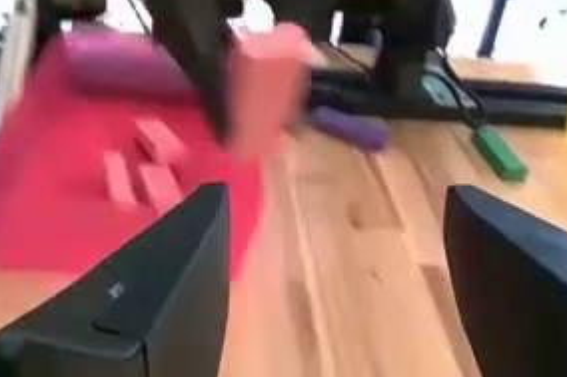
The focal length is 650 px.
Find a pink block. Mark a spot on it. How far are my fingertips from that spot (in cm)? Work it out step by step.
Where the fingertips would meet: at (354, 209), depth ≈ 10.9 cm
Pink block: at (268, 76), depth ≈ 25.6 cm
Ahead = object depth − fingertip depth = 25.6 − 10.9 = 14.7 cm
Right of the fingertips ≈ -1.9 cm
Down from the fingertips ≈ -2.7 cm
Total distance = √(ahead² + right² + down²) = √(14.7² + (-1.9)² + (-2.7)²) = 15.1 cm
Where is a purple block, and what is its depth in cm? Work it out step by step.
Position in the image: (366, 134)
Edge pixels: (313, 111), (388, 143)
Apparent size = √((388 − 313)² + (143 − 111)²) = 82 px
Actual size ≈ 8.0 cm
Distance from the camera = focal length × actual size ÷ apparent size = 650 × 8.0 ÷ 82 = 63.4 cm
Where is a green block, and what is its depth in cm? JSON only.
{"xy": [490, 144], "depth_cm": 63.2}
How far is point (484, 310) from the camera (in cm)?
9.1
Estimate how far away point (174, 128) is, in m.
0.60
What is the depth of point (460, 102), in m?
0.69
